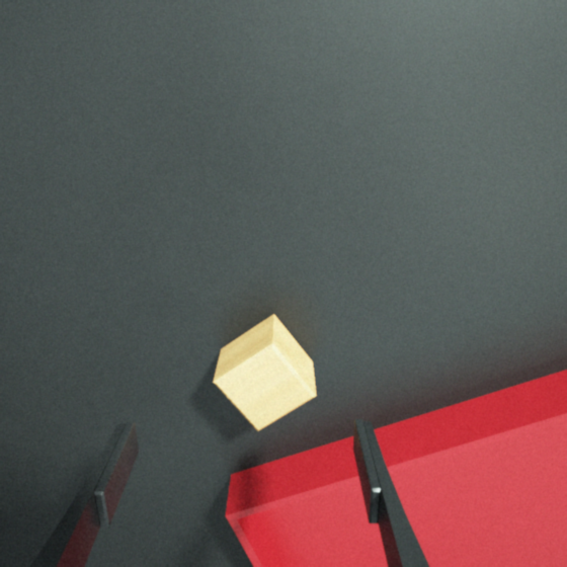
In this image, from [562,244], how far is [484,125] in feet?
0.181

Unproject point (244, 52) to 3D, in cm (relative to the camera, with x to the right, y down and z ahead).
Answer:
(-1.3, -7.5, 15.8)

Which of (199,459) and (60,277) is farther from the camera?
(199,459)

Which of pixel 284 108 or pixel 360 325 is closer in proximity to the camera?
pixel 284 108

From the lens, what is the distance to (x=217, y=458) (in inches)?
8.55

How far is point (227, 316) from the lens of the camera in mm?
192

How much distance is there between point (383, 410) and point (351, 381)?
0.066 feet

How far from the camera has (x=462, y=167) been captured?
0.563 feet

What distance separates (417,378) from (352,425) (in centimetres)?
3.5

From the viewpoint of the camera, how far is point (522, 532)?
0.229 m

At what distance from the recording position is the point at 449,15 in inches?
6.09

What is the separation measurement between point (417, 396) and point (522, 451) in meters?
0.054

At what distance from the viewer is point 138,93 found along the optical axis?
0.163m

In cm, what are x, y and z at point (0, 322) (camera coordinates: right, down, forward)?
(-11.2, 1.5, 19.3)

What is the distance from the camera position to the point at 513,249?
0.183 metres

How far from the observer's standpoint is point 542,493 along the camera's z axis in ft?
0.724

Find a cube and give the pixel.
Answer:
(265, 374)
